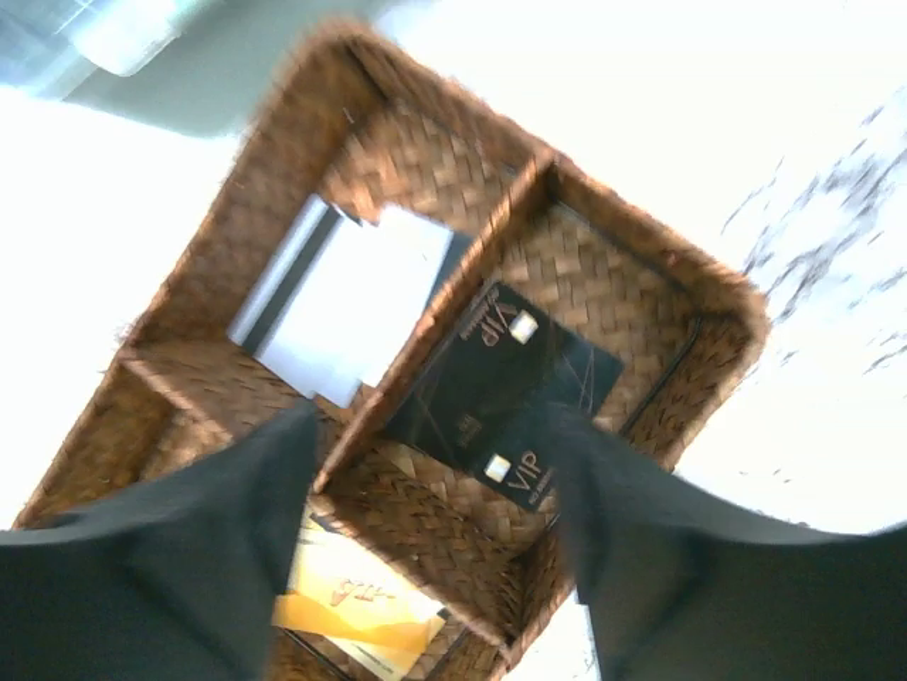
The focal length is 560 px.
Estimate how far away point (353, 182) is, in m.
0.273
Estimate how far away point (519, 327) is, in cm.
26.6
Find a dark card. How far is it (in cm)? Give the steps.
Location: (508, 362)
Edges: (461, 468), (556, 324)
Size in the image = √((556 - 461)² + (468 - 324)²) = 173 px
Actual size ≈ 8.4 cm
Depth = focal length · actual size / size in the image = 560 · 8.4 / 173 = 27.2 cm
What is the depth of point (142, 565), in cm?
6.7
